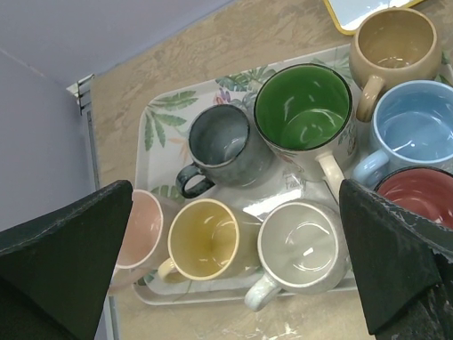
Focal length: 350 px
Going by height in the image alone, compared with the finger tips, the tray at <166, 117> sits higher.
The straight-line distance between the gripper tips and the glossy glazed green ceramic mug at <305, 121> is 12.1 inches.
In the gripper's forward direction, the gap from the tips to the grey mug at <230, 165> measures 5.8 inches.
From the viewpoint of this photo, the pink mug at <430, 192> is 12.3 inches away.
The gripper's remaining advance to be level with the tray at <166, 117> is 12.1 inches.
